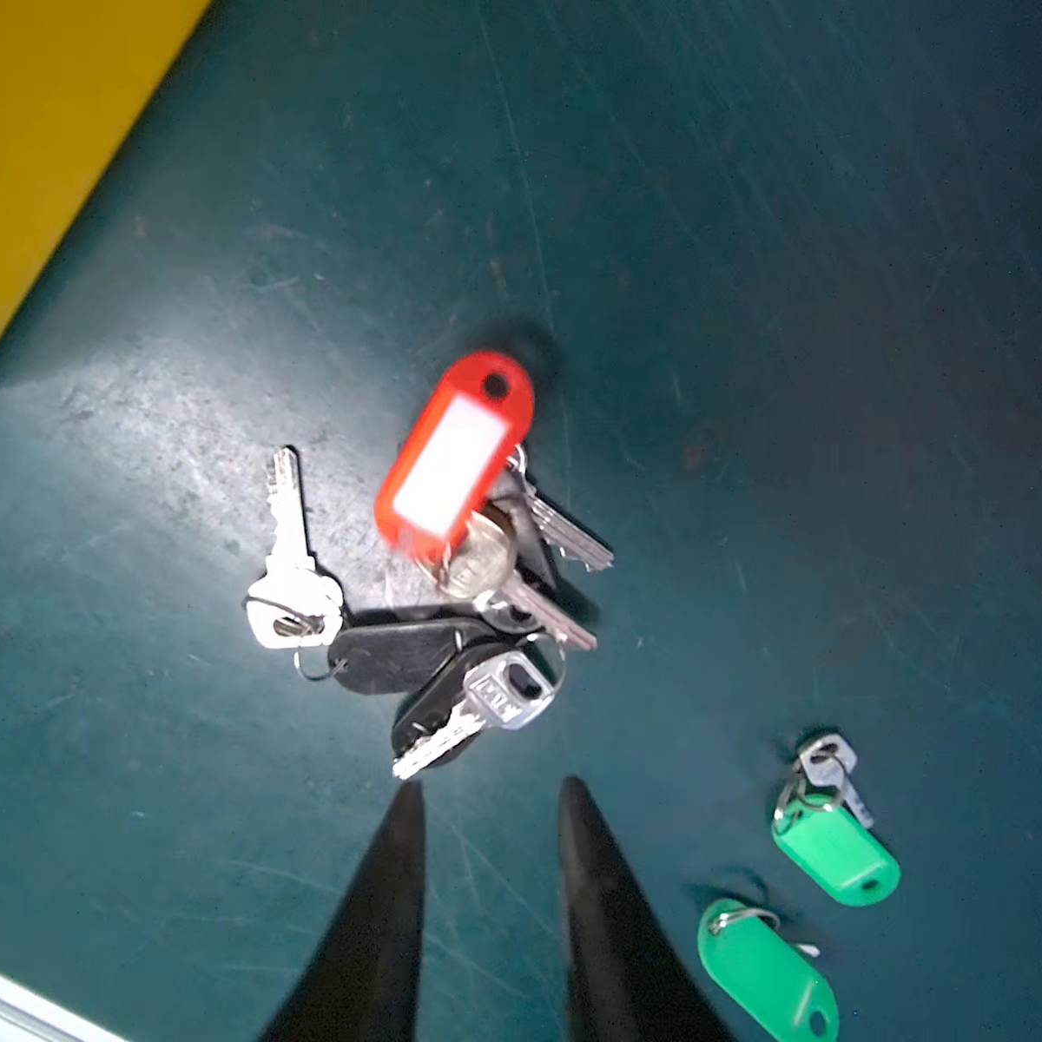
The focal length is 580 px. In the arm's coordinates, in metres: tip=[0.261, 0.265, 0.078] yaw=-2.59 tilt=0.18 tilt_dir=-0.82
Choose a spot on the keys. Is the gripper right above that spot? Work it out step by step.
Keys: at (450, 578)
Where the gripper would land: (486, 626)
Gap right in the image ≈ -0.009 m
Gap up in the image ≈ 0.016 m
Image right, in the arm's axes = (cos(yaw), sin(yaw)) = (cos(-2.59), sin(-2.59)) = (-0.852, -0.524)
Image up, in the arm's axes = (-sin(yaw), cos(yaw)) = (0.524, -0.852)
Move = gap right · image right + gap up · image up = -0.009 · (-0.852, -0.524) + 0.016 · (0.524, -0.852) = (0.016, -0.009) m
Goal = tip + move = (0.261, 0.265) + (0.016, -0.009) = (0.277, 0.256) m
Distance to move = √(0.016² + (-0.009)²) = 0.018 m
Lined up (within 0.02 m)? 0.018 < 0.02, so yes
